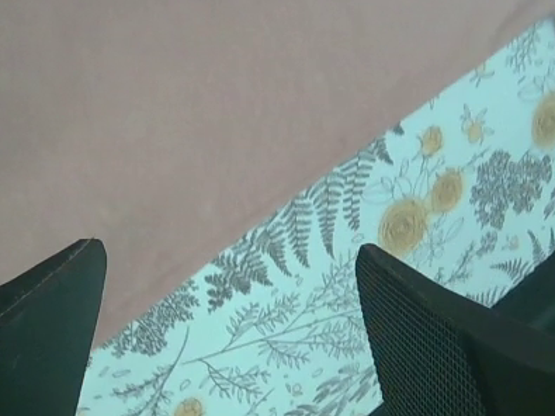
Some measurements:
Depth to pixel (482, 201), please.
39.4 cm, roughly.
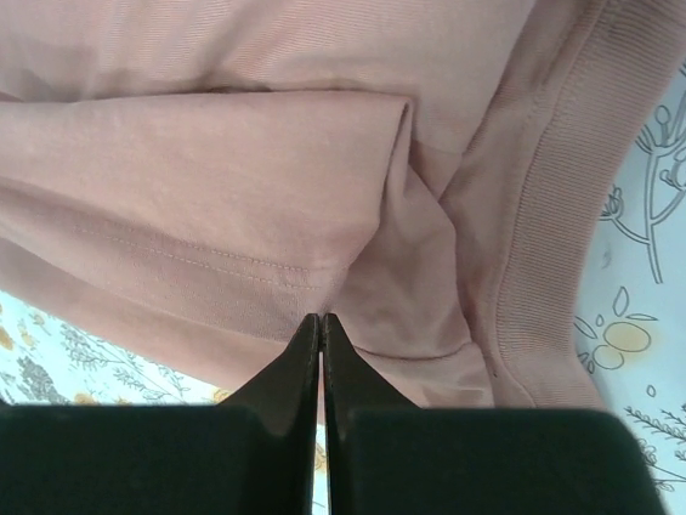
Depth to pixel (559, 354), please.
15.0 cm, roughly.
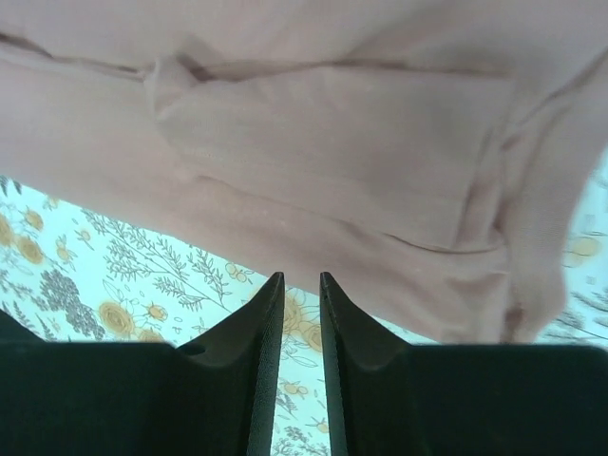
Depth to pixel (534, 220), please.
19.3 cm, roughly.
